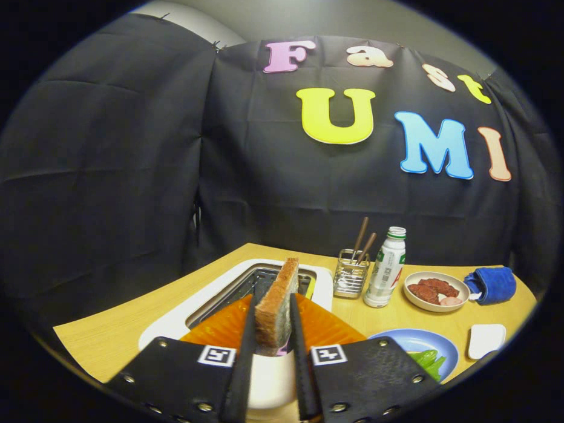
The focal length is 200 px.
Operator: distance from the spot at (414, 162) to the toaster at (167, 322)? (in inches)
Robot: 33.2 in
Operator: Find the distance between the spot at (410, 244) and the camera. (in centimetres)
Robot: 63.9 cm
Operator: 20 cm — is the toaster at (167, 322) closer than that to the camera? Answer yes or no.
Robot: yes
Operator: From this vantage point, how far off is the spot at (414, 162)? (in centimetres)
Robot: 60.3 cm
